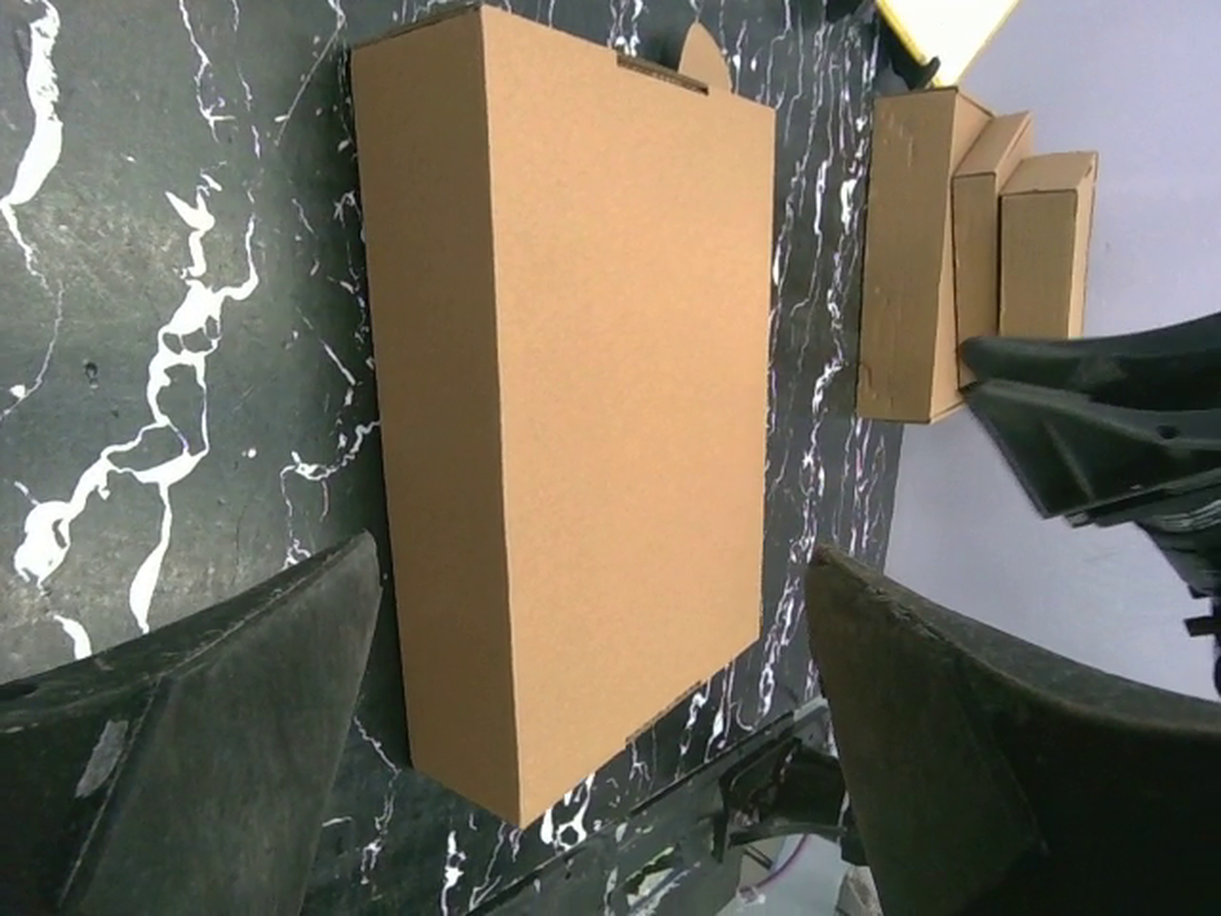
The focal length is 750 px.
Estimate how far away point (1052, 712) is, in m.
0.067
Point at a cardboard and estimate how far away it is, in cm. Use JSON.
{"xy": [1006, 138], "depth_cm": 60.0}
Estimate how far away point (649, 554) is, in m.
0.299
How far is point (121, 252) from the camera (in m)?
0.193
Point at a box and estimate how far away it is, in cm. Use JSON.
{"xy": [565, 195], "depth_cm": 23.3}
